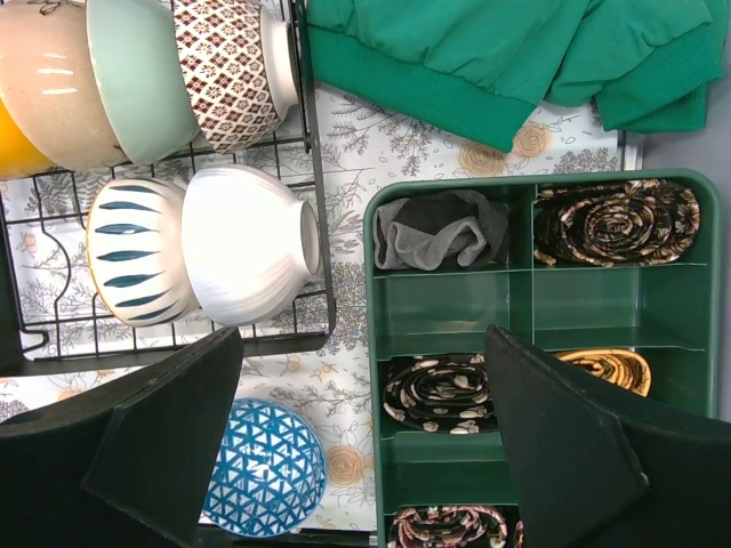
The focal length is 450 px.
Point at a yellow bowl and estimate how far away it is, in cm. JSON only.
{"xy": [21, 160], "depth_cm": 32.1}
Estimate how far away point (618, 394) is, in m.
0.087
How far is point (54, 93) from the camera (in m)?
0.276
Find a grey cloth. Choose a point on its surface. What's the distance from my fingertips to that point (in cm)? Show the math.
Where the fingertips would meet: at (361, 336), depth ≈ 14.9 cm
Grey cloth: at (432, 228), depth ≈ 34.4 cm
Ahead = object depth - fingertip depth = 34.4 - 14.9 = 19.5 cm
Right of the fingertips ≈ 5.2 cm
Down from the fingertips ≈ -5.7 cm
Straight-line distance = √(ahead² + right² + down²) = √(19.5² + 5.2² + (-5.7)²) = 21.0 cm
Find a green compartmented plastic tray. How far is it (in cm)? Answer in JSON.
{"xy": [658, 311], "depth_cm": 35.5}
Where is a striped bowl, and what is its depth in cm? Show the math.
Pixel: (133, 225)
Edges: (130, 179), (148, 324)
Apparent size = √((148 - 130)² + (324 - 179)²) = 146 px
Real size ≈ 10.0 cm
Distance from the camera = focal length × real size / apparent size = 450 × 10.0 / 146 = 30.8 cm
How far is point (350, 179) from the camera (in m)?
0.386
